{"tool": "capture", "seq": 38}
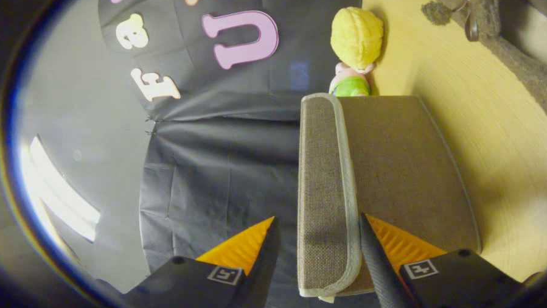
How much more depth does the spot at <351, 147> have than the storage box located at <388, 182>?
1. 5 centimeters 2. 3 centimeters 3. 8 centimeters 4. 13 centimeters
2. 3 centimeters
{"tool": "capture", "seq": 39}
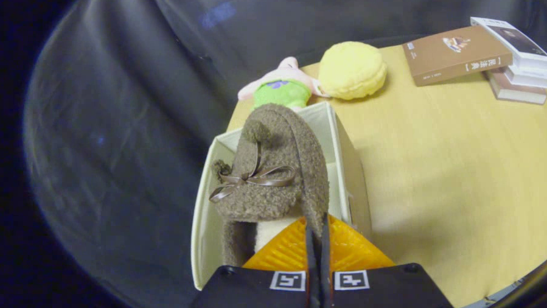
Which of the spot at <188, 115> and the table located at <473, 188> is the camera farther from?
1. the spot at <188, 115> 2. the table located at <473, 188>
1. the spot at <188, 115>
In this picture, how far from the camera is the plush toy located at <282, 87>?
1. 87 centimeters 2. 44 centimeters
2. 44 centimeters
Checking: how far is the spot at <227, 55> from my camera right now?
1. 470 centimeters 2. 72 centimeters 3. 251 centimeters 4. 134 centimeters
2. 72 centimeters
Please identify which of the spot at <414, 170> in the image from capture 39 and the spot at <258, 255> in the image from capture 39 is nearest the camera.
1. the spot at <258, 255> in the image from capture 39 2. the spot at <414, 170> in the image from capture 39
1. the spot at <258, 255> in the image from capture 39
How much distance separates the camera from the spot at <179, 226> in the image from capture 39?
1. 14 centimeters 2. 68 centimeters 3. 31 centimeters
2. 68 centimeters
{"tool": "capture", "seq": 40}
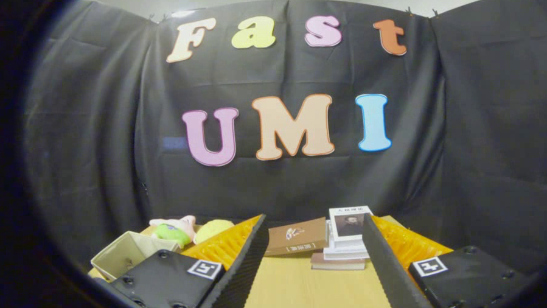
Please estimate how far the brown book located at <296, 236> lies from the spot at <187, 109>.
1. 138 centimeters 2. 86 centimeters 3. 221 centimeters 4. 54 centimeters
2. 86 centimeters
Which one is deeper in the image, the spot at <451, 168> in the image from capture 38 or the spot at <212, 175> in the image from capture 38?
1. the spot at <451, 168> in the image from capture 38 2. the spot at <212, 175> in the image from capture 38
2. the spot at <212, 175> in the image from capture 38
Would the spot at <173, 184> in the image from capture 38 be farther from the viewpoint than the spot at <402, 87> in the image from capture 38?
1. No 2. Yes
2. Yes
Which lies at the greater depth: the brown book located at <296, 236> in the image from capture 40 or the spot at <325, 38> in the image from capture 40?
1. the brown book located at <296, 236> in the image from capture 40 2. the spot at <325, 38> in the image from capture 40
2. the spot at <325, 38> in the image from capture 40
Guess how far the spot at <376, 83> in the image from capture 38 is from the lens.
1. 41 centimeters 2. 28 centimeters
1. 41 centimeters
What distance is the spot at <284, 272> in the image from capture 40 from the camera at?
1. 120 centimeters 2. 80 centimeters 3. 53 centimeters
3. 53 centimeters
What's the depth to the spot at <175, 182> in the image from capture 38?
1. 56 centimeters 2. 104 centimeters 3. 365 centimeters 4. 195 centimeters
2. 104 centimeters
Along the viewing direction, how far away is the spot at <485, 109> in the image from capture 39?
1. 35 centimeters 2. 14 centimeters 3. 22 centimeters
3. 22 centimeters
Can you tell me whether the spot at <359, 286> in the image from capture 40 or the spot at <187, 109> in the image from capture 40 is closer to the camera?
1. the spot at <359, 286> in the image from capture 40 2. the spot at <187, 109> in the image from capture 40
1. the spot at <359, 286> in the image from capture 40
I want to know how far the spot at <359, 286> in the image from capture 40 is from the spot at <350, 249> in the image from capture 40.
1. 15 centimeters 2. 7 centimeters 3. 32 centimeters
1. 15 centimeters
